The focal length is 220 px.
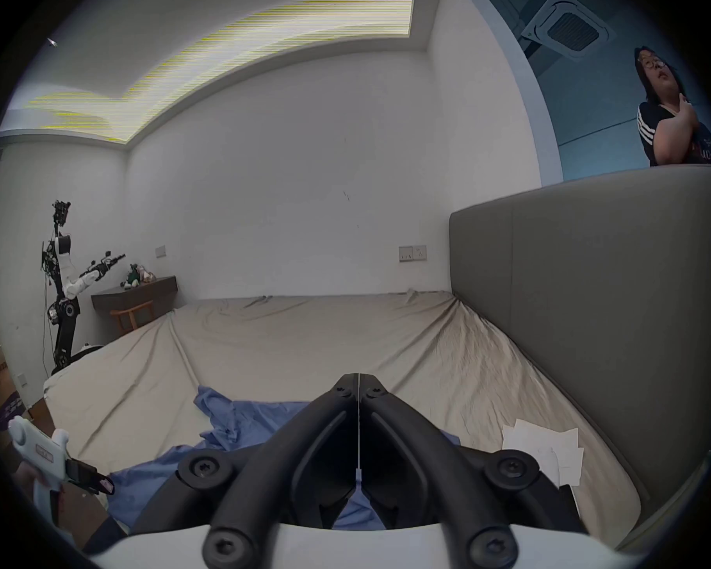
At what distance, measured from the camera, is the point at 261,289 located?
1.539 metres

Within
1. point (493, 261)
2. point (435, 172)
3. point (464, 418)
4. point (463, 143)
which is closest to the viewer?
point (464, 418)

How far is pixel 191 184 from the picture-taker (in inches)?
55.38

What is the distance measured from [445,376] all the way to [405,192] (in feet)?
3.713

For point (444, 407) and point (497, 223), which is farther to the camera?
point (497, 223)

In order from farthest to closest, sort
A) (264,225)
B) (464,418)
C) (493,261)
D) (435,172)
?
(264,225)
(435,172)
(493,261)
(464,418)

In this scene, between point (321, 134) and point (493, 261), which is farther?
point (321, 134)

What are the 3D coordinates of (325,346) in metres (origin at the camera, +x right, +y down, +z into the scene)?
(-0.110, 0.226, 0.784)

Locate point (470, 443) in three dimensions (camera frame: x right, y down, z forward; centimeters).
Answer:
(21.5, 30.0, 31.1)

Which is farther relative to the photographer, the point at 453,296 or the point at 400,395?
the point at 453,296

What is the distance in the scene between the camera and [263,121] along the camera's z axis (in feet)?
4.135

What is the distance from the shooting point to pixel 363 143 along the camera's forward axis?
1255 mm

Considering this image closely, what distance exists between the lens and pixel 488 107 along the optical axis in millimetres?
618

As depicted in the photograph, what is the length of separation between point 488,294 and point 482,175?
0.550m

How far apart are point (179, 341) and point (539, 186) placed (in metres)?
1.548

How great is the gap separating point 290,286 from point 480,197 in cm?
129.0

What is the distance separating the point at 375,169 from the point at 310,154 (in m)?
0.450

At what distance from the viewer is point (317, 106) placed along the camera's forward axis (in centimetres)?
121.3

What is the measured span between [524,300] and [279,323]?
39.99 inches

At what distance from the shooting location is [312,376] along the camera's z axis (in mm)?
603

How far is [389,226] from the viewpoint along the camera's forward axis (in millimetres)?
1362

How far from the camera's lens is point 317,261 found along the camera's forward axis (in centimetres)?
145.5

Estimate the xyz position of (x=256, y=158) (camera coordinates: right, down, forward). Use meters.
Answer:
(-0.711, -0.904, 1.329)
